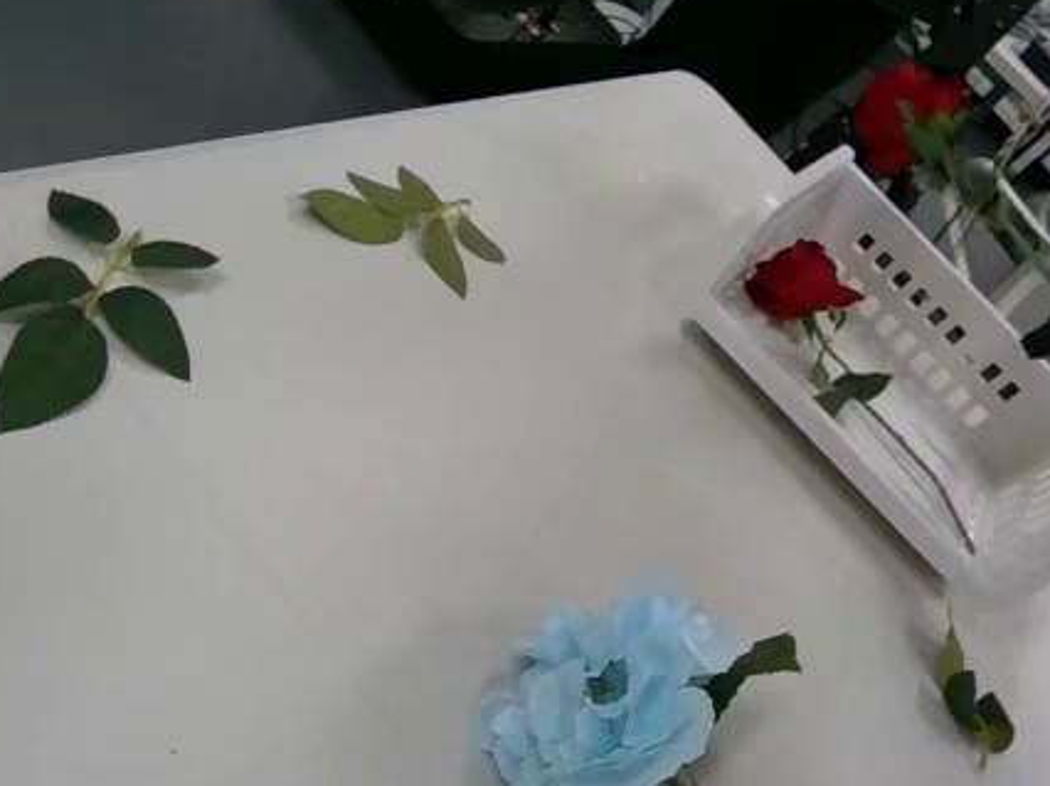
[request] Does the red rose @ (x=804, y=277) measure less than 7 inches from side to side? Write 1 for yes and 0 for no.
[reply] 1
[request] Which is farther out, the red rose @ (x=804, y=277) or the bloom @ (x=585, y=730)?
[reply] red rose
